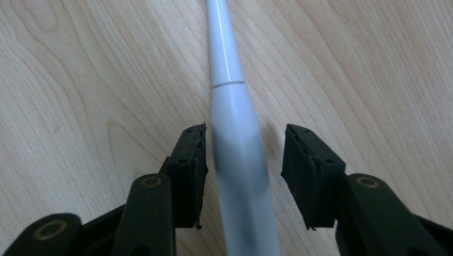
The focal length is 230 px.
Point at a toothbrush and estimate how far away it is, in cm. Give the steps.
Location: (239, 154)
Endpoints: (213, 131), (259, 125)
Size in pixels = sqrt((259 - 213)^2 + (131 - 125)^2) = 46 px
Physical size ≈ 1.9 cm
Distance from the camera = focal length * physical size / size in pixels = 230 * 1.9 / 46 = 9.5 cm
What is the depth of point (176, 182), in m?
0.071
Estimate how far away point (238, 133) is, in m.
0.090
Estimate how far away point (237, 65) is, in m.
0.099
